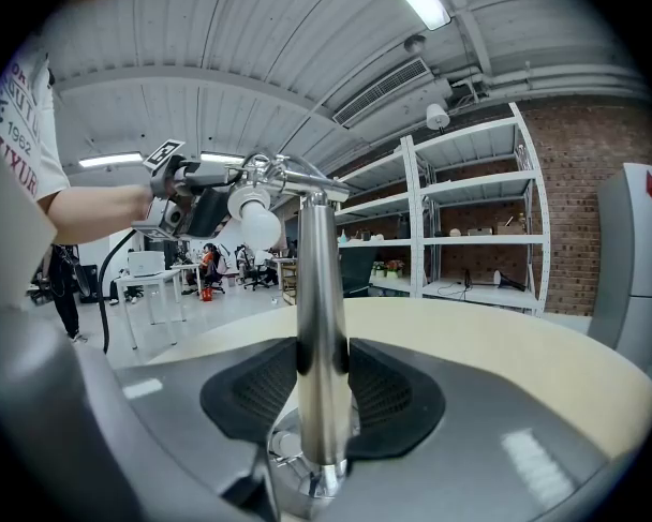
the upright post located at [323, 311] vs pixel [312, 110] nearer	The upright post located at [323, 311]
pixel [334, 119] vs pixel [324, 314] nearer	Pixel [324, 314]
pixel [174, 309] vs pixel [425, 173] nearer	Pixel [425, 173]
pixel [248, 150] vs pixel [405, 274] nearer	Pixel [405, 274]
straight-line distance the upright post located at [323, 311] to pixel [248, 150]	336 centimetres
